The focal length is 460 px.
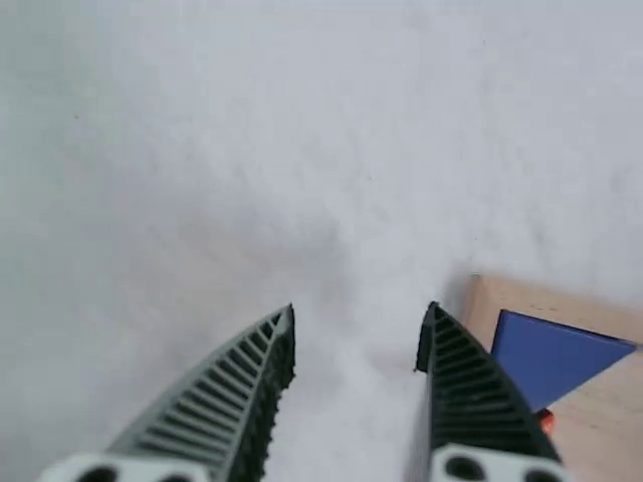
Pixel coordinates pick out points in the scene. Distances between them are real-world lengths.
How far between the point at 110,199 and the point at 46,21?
0.062 meters

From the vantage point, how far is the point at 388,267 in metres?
0.148

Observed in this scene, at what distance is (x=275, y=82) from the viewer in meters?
0.149

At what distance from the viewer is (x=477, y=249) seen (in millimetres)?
150

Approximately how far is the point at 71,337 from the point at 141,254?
34mm

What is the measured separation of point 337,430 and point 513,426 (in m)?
0.072

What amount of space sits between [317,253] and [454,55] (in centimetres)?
7.9

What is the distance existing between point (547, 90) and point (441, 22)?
0.042 metres

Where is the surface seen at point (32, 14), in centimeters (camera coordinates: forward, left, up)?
(14.8, 9.0, 7.2)

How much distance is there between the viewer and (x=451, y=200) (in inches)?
5.90

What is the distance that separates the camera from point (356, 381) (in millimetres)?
147

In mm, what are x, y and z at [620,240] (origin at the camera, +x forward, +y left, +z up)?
(151, -102, -2)

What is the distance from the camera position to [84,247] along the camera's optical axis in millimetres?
146

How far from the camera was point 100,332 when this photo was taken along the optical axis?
0.145 m

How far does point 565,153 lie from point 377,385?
98mm

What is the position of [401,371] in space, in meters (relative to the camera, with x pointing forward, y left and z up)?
(0.148, -0.029, -0.044)

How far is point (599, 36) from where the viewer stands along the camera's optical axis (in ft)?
0.501

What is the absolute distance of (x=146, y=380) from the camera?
145 mm
